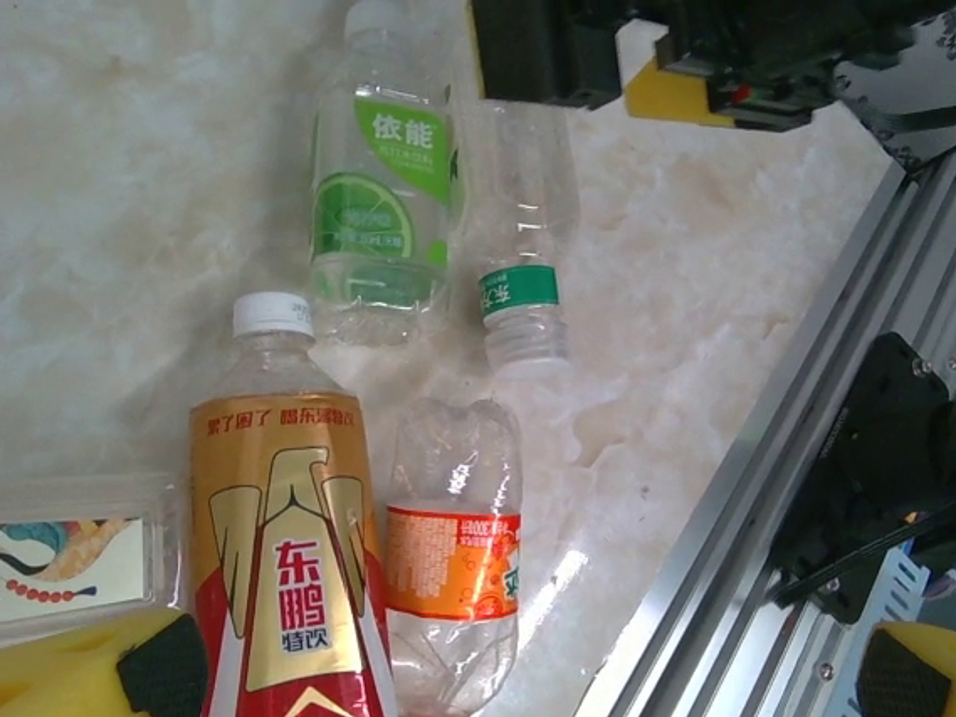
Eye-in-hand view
Operator: Which way, left or right, should the view swing so the shot moves off the red-gold bottle near (286, 620) and onto the orange-label bottle near (454, 580)?
Robot: right
Operator: Would a sideways shift to the camera's left take the gripper toward or away from the green-label bottle near (387, 185)?
Robot: toward
Operator: If the red-gold bottle near (286, 620) is dragged toward the orange-label bottle near (454, 580), which side of the red-gold bottle near (286, 620) trails, right or left?
Robot: left
